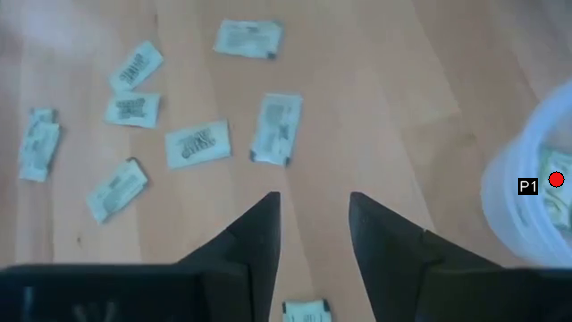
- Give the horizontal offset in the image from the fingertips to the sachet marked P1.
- 16 cm to the right
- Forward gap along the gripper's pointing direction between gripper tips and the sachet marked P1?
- approximately 7 cm
